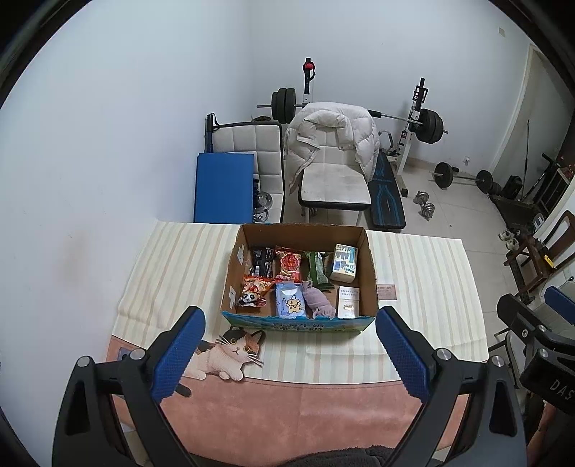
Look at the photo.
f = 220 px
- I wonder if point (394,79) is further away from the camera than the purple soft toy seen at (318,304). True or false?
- True.
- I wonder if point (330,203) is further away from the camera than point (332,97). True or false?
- False.
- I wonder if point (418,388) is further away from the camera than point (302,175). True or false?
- False.
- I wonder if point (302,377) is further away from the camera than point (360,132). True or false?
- False.
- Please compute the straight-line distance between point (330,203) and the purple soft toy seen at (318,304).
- Approximately 0.83 m.
